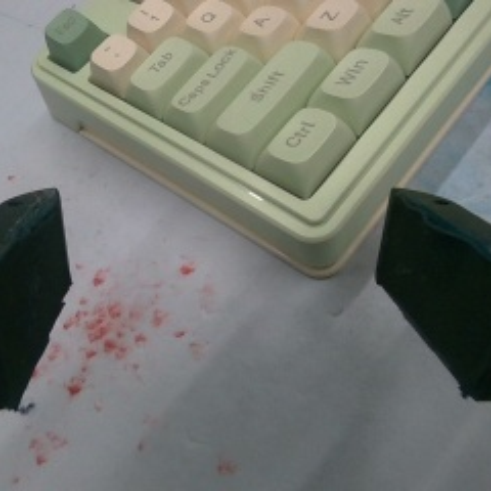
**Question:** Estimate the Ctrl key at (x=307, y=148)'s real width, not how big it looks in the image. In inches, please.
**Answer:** About 0.9 in

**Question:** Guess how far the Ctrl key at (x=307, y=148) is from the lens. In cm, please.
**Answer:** About 11.2 cm

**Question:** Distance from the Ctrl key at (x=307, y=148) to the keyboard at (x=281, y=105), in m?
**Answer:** About 0.018 m

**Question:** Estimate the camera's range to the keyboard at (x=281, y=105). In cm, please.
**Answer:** About 12.2 cm

